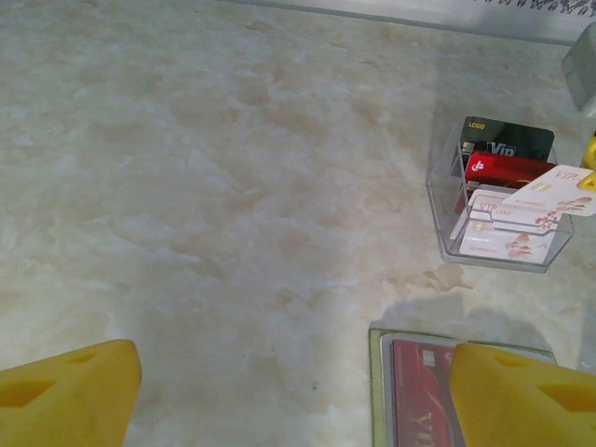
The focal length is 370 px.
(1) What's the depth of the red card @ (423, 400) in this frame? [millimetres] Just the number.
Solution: 253
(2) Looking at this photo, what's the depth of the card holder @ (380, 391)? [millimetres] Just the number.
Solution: 261
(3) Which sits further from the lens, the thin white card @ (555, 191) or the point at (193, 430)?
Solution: thin white card @ (555, 191)
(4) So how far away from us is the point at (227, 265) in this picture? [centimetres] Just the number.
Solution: 29.5
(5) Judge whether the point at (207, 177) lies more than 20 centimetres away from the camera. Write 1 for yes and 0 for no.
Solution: 1
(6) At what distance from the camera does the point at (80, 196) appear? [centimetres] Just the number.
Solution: 30.6
